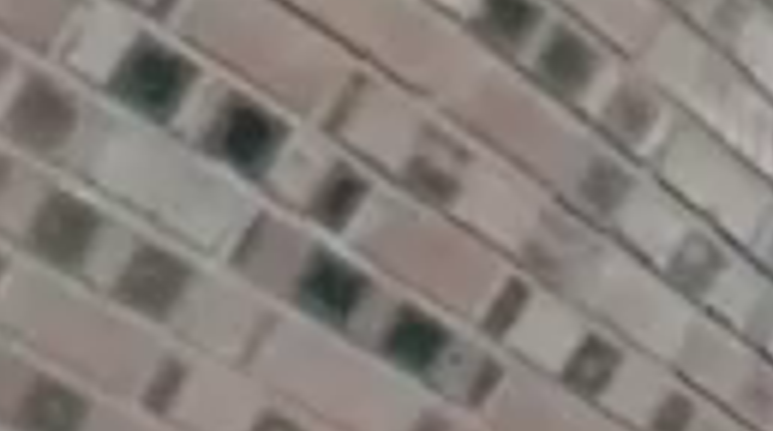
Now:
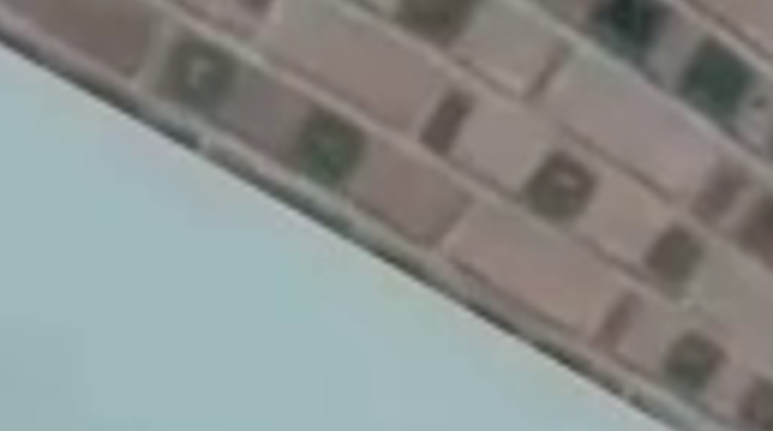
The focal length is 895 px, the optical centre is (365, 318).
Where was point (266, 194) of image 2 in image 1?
out of view
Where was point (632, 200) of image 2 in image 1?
out of view
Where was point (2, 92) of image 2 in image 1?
out of view
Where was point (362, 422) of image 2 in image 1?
out of view
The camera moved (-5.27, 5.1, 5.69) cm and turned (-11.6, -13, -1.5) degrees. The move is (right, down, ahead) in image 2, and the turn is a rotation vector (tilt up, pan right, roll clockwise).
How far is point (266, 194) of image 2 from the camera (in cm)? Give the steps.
Same point in image 1: out of view, so can't triangulate
Estimated depth ~ 61.4 cm
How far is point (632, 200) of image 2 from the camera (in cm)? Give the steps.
Same point in image 1: out of view, so can't triangulate
Estimated depth ~ 62.7 cm
